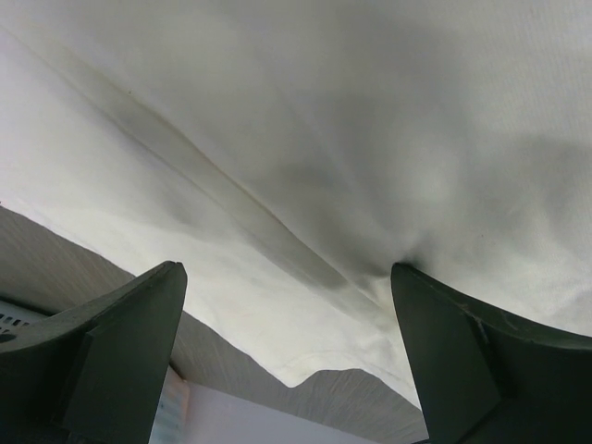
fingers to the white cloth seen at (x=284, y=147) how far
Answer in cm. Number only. 5.4
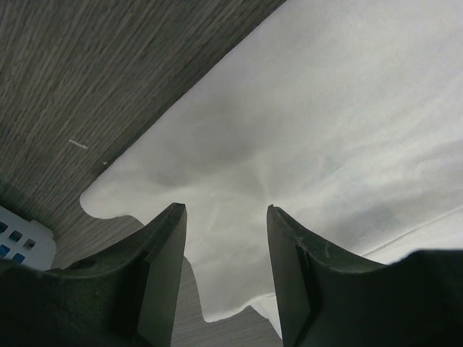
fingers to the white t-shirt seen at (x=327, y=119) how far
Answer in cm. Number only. 6.7
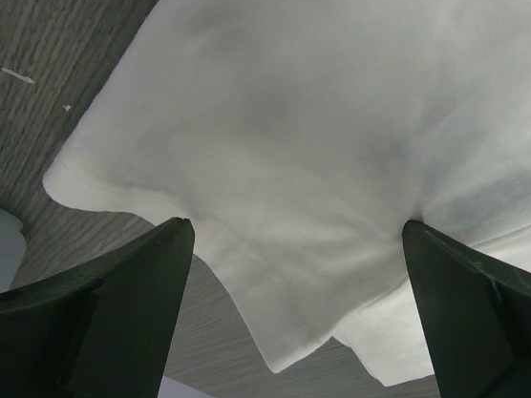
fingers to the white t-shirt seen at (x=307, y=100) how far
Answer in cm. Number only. 5.3
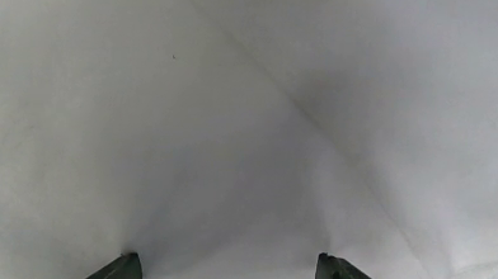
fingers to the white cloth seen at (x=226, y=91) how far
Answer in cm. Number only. 5.2
